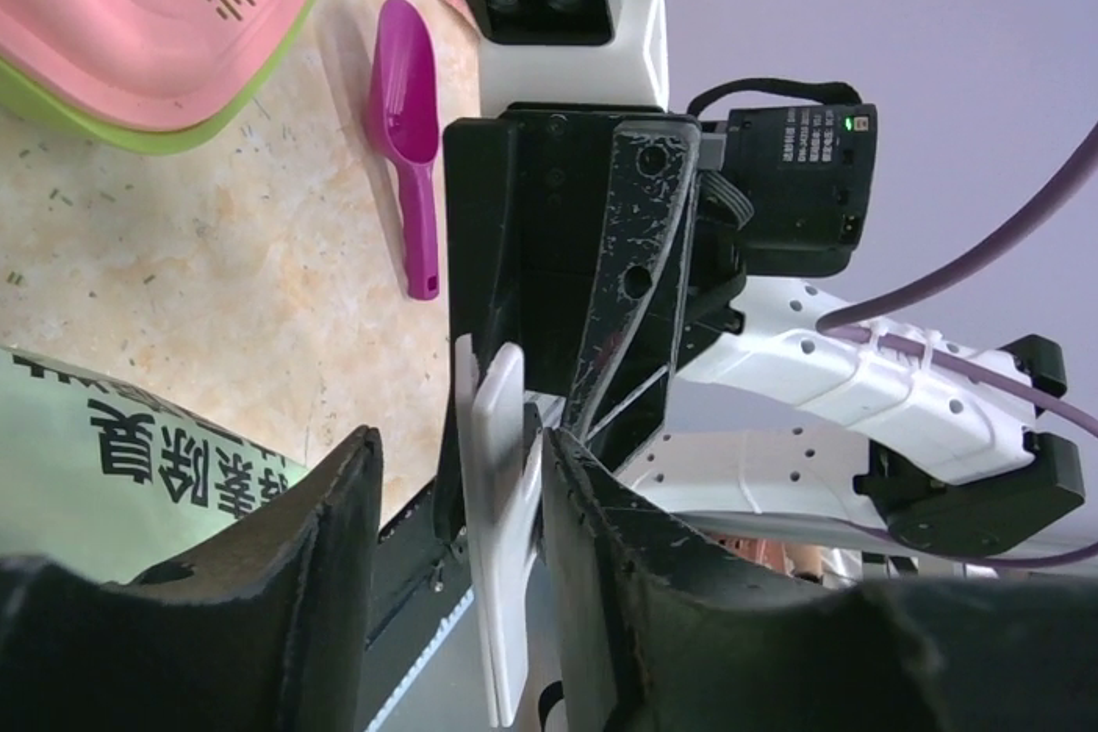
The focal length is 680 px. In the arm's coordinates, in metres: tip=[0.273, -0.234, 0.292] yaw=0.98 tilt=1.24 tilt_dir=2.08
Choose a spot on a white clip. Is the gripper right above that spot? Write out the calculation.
White clip: at (502, 480)
Where the gripper would land: (194, 444)
Offset right in the image: about 0.015 m
Offset up in the image: about -0.008 m
Image right, in the arm's axes = (cos(yaw), sin(yaw)) = (cos(0.98), sin(0.98)) = (0.557, 0.830)
Image up, in the arm's axes = (-sin(yaw), cos(yaw)) = (-0.830, 0.557)
Move = offset right * image right + offset up * image up = 0.015 * (0.557, 0.830) + (-0.008) * (-0.830, 0.557) = (0.015, 0.008) m
New position = tip + move = (0.273, -0.234) + (0.015, 0.008) = (0.288, -0.226) m
Distance to move = sqrt(0.015^2 + 0.008^2) = 0.017 m
Lined up (within 0.02 m)? 0.017 < 0.02, so yes
